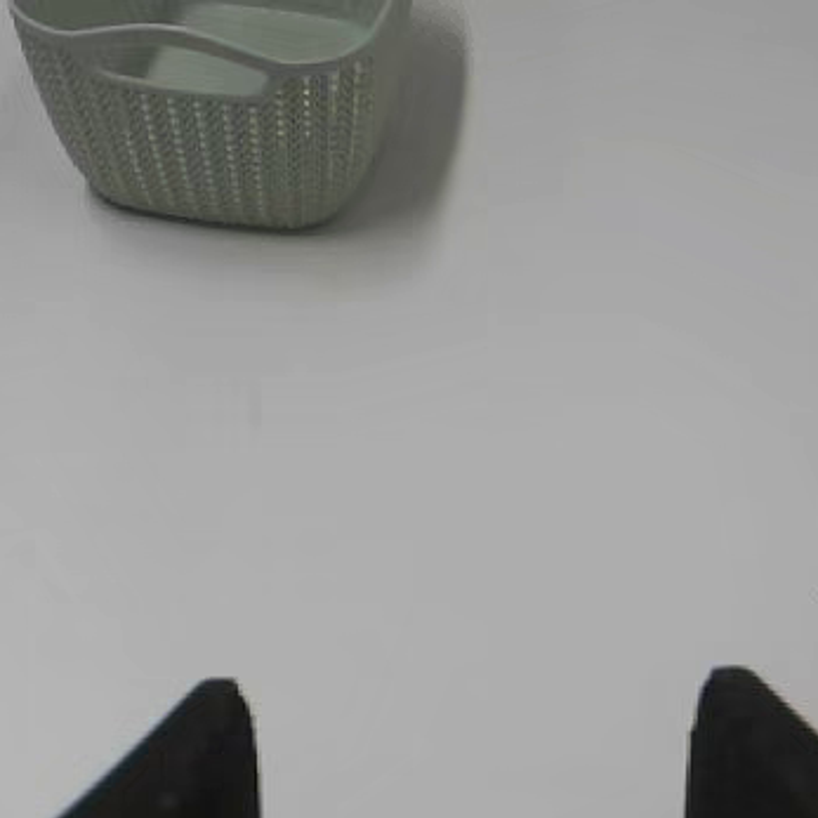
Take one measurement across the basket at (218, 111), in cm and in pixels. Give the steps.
Actual size ~ 13.2 cm
Edge pixels: (50, 114), (385, 114)
Size in the image = 385 - 50 = 335 px
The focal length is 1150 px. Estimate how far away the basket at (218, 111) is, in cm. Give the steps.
Distance = focal length * actual size / size in the image = 1150 * 13.2 / 335 = 45.3 cm
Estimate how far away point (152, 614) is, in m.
0.382
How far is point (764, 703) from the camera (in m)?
0.109
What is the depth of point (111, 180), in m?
0.480
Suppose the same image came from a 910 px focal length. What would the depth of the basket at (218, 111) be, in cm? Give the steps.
Distance = focal length * actual size / size in the image = 910 * 13.2 / 335 = 35.9 cm
